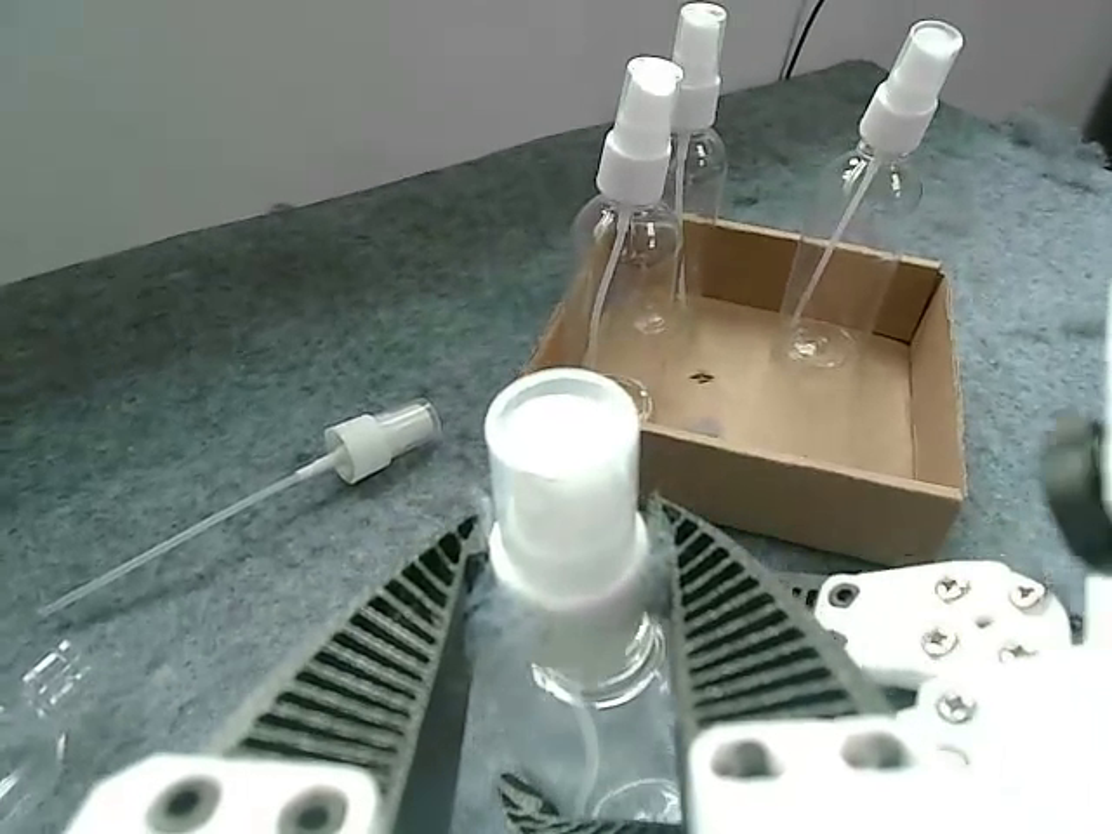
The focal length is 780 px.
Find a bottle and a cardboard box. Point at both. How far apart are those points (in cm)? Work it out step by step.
Bottle: pixel (622, 308), depth ≈ 30.1 cm
Cardboard box: pixel (789, 433), depth ≈ 33.2 cm
Gap in the image plane ≈ 8.8 cm
Depth gap = 33.2 - 30.1 = 3.1 cm
Total distance = sqrt(gap in the image plane^2 + depth gap^2) = sqrt(8.8^2 + 3.1^2) = 9.3 cm
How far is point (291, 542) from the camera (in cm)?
28.4
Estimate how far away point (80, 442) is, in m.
0.317
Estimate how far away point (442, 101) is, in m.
0.469
